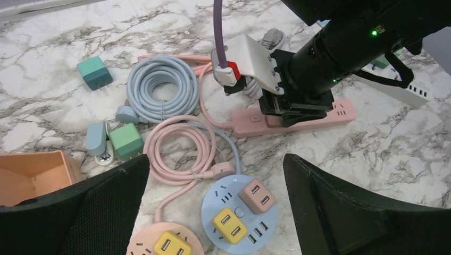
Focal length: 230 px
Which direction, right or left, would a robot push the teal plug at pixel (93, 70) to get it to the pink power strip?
right
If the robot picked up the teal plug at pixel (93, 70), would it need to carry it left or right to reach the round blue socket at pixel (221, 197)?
right
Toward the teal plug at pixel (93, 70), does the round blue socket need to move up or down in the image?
up
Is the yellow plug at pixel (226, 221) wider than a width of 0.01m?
yep
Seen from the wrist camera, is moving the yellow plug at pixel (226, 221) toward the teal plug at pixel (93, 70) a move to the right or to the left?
left
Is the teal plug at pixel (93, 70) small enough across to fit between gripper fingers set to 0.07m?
yep
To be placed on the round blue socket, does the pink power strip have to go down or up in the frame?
down
